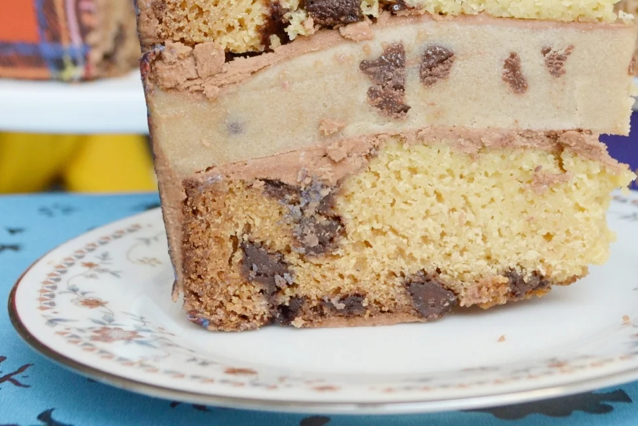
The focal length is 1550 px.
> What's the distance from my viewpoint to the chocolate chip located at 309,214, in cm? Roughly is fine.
I'd say 35 cm.
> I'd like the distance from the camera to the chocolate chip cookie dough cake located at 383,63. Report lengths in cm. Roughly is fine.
34 cm.
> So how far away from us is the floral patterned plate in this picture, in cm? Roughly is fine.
I'd say 32 cm.
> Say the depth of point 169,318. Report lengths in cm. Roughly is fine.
About 35 cm.
